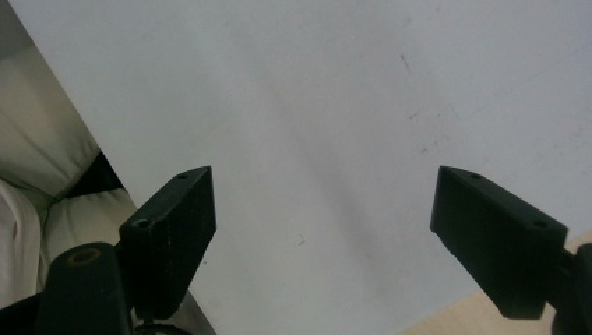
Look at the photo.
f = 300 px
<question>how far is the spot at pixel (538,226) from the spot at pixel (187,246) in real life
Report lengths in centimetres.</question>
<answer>That's roughly 8.3 cm.</answer>
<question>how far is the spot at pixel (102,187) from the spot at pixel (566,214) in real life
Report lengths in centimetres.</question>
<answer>That's roughly 54.4 cm.</answer>
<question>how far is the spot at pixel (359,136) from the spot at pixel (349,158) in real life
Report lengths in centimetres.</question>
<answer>That's roughly 1.8 cm.</answer>
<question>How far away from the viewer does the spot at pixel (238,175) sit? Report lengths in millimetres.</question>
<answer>The depth is 232 mm.</answer>
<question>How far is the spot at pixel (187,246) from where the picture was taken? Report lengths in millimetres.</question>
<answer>Around 81 mm.</answer>
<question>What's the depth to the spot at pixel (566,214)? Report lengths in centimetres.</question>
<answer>The depth is 22.1 cm.</answer>
